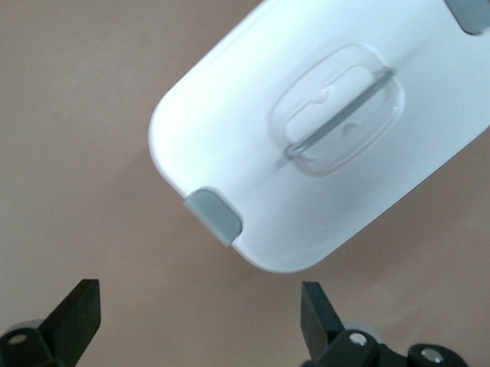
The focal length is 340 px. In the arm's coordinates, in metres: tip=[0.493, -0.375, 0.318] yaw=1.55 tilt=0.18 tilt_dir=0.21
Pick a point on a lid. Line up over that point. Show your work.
Lid: at (356, 80)
Spot straight below the gripper: (205, 177)
Offset right in the picture ≈ 0.144 m
Offset up in the picture ≈ 0.090 m
Picture right, in the arm's axes = (cos(yaw), sin(yaw)) = (cos(1.55), sin(1.55)) = (0.021, 1.000)
Picture up, in the arm's axes = (-sin(yaw), cos(yaw)) = (-1.000, 0.021)
Move = offset right * picture right + offset up * picture up = 0.144 * (0.021, 1.000) + 0.090 * (-1.000, 0.021) = (-0.087, 0.146) m
Target = tip + move = (0.493, -0.375) + (-0.087, 0.146) = (0.406, -0.229) m
Length of the move = sqrt((-0.087)^2 + 0.146^2) = 0.170 m
Lined up to begin with (within 0.02 m)? 0.170 >= 0.02, so no
